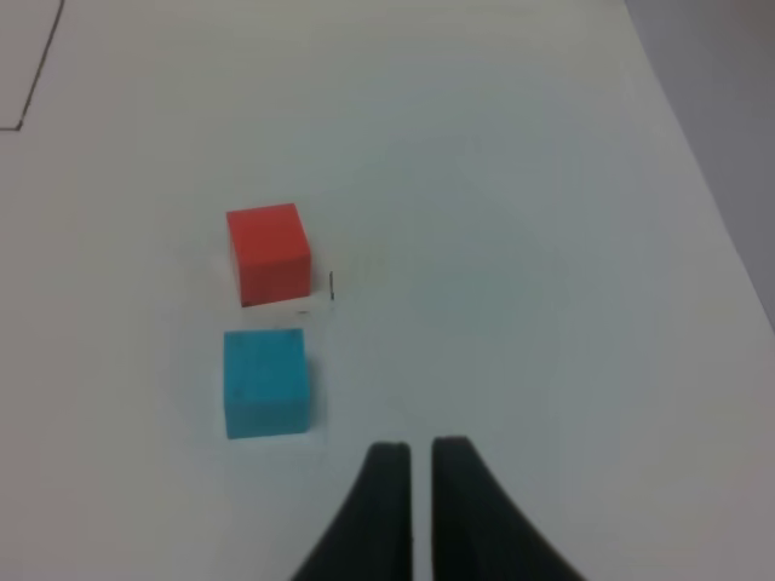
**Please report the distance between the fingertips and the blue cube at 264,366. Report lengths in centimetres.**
The gap from the gripper tips to the blue cube at 264,366 is around 25.1 cm.

